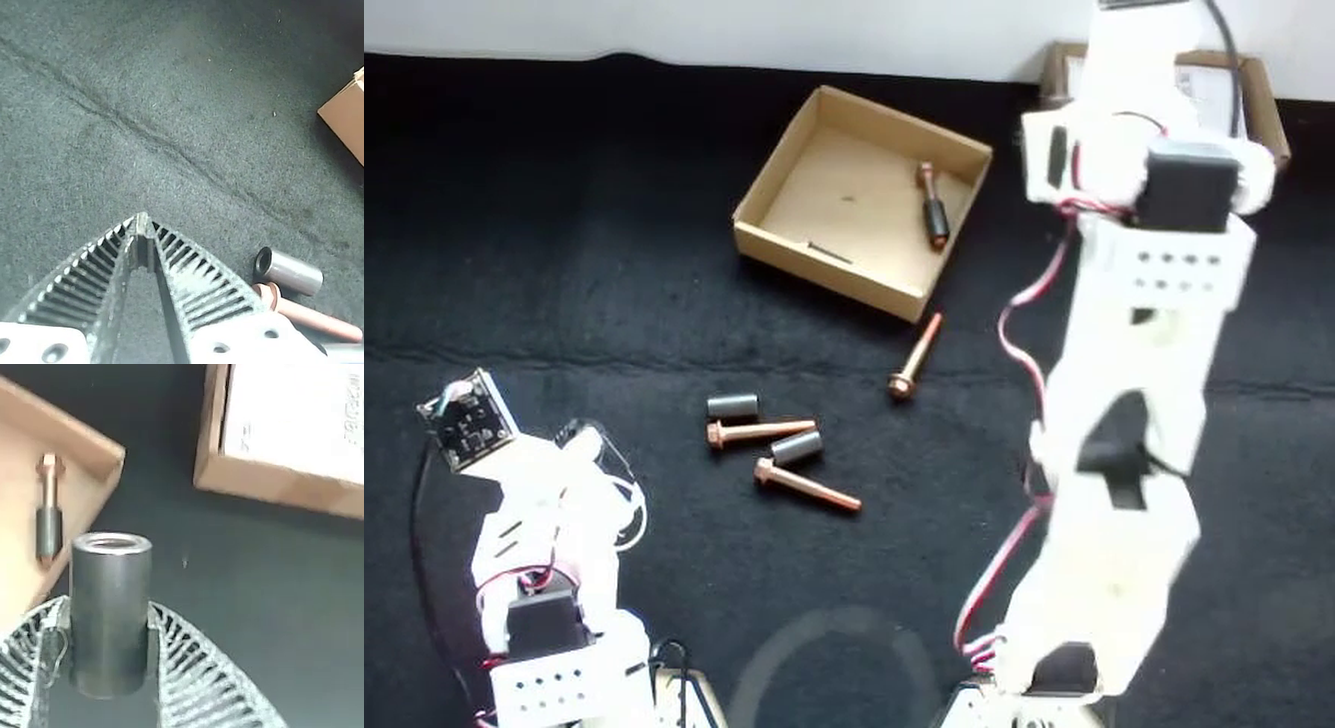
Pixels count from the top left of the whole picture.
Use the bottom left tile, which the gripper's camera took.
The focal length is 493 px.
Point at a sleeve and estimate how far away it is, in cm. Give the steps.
Location: (111, 570)
Opposite edges: (72, 614), (146, 617)
Apparent size = √((146 − 72)² + (617 − 614)²) = 74 px
Physical size ≈ 1.7 cm
Depth = focal length × physical size / apparent size = 493 × 1.7 / 74 = 11.3 cm
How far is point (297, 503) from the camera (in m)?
0.38
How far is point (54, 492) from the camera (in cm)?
35.7
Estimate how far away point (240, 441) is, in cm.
34.9
